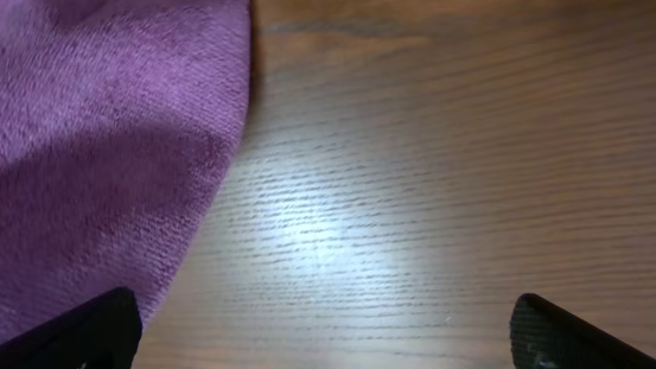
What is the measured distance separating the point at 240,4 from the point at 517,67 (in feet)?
0.375

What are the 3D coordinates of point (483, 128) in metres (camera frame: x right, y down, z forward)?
(0.067, -0.024, 0.166)

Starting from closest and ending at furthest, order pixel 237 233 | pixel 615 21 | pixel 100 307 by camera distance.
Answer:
pixel 100 307
pixel 615 21
pixel 237 233

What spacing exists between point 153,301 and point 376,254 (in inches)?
4.20

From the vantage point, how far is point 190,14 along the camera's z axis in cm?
14.9

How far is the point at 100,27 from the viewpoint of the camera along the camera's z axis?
150mm

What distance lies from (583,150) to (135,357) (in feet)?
0.961

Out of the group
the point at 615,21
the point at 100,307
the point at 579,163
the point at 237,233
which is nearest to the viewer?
the point at 100,307

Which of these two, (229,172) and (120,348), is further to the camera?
(229,172)

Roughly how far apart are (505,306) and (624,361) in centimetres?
15.2

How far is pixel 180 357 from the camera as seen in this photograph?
25.6cm

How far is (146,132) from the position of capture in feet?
0.521

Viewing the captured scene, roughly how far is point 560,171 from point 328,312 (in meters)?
0.139

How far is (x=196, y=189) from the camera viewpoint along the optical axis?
16.5 centimetres

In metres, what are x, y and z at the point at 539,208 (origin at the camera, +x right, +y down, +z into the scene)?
(0.097, 0.011, 0.178)

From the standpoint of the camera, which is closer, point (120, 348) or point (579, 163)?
point (120, 348)

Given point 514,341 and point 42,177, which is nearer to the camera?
point 514,341

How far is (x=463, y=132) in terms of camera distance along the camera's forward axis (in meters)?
0.168

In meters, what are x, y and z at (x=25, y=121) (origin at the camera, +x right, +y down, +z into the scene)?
(-0.121, -0.025, 0.150)

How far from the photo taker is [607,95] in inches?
6.05

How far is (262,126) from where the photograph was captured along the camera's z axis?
0.179 meters

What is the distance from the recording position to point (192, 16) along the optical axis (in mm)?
149

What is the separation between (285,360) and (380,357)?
0.060m
